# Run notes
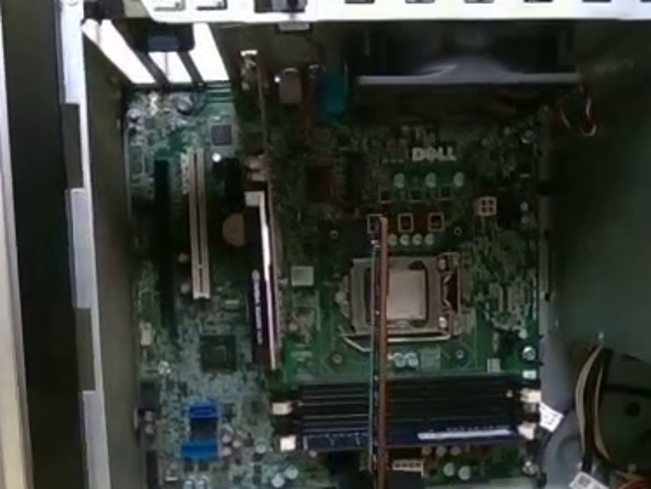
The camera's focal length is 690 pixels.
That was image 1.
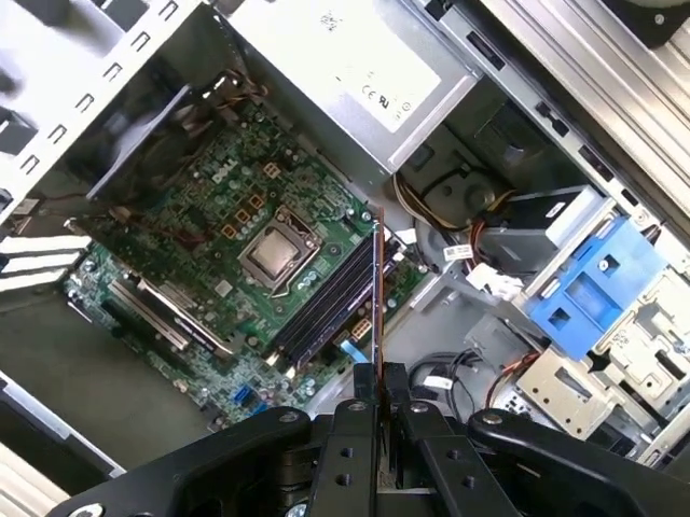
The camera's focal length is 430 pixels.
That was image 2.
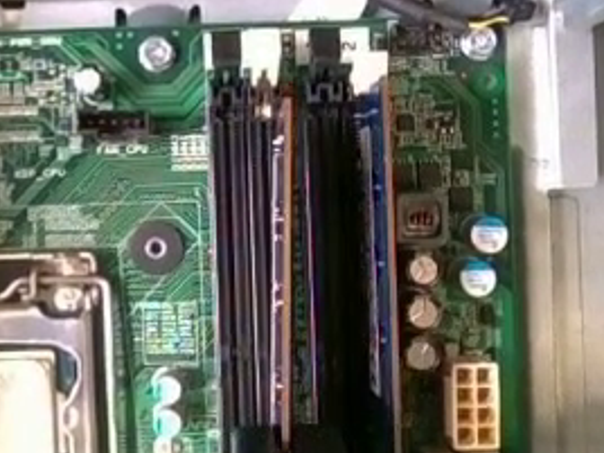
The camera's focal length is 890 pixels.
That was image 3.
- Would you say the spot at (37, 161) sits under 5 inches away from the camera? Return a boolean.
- False
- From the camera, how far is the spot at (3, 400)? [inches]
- 7.5 inches
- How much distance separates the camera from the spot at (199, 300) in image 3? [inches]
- 7.8 inches
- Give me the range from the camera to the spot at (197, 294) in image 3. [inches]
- 7.8 inches
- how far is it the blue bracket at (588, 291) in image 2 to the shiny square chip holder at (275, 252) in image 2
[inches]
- 9.8 inches
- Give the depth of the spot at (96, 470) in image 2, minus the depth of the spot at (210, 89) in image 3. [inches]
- 2.2 inches
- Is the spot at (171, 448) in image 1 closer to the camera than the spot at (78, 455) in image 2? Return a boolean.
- False
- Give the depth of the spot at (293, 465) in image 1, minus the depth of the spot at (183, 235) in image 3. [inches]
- 8.5 inches
